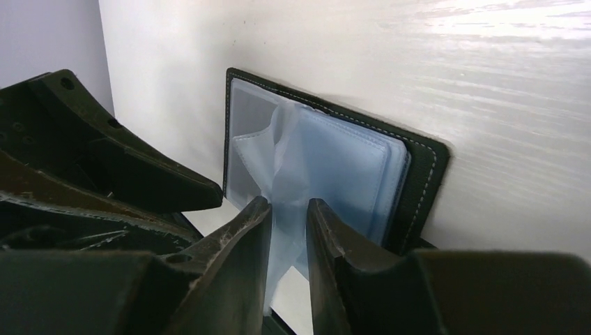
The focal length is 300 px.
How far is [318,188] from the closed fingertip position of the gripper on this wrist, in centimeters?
2.0

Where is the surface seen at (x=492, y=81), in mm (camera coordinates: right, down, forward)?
(64, -27, 96)

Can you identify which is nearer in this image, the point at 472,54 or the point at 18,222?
the point at 472,54

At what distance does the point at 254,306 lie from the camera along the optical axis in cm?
9.9

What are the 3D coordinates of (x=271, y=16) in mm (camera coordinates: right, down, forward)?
(-13, -87, 174)

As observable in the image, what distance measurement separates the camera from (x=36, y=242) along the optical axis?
14.8cm

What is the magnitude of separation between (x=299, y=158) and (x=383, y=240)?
61 millimetres

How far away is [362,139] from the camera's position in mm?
133

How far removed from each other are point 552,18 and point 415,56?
4.0cm

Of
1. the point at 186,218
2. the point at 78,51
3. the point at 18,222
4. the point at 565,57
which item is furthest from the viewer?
the point at 78,51

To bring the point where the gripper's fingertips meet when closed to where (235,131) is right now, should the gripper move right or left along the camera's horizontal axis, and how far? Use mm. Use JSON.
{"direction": "left", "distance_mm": 39}

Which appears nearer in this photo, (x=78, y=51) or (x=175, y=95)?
(x=175, y=95)

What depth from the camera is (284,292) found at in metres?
0.222

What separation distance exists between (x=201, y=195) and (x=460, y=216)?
0.142 meters

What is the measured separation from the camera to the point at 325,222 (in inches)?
4.11

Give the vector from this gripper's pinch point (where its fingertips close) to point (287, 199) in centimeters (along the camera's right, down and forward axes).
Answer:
(0.0, -0.1, 0.3)

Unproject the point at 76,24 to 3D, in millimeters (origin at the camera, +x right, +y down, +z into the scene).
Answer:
(-389, -254, 534)

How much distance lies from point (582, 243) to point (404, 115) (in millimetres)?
68

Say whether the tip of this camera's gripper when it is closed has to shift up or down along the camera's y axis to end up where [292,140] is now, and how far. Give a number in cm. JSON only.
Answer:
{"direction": "up", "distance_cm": 3.2}

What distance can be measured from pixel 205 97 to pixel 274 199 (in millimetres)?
149

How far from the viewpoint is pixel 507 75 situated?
0.093 metres

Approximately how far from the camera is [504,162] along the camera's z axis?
97 mm

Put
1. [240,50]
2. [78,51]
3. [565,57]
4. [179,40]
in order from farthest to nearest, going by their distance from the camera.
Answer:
[78,51], [179,40], [240,50], [565,57]

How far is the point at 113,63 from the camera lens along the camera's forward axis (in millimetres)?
512

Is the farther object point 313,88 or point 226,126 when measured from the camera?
point 226,126

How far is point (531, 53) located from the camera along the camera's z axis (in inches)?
3.44

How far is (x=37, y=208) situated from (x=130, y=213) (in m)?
0.038
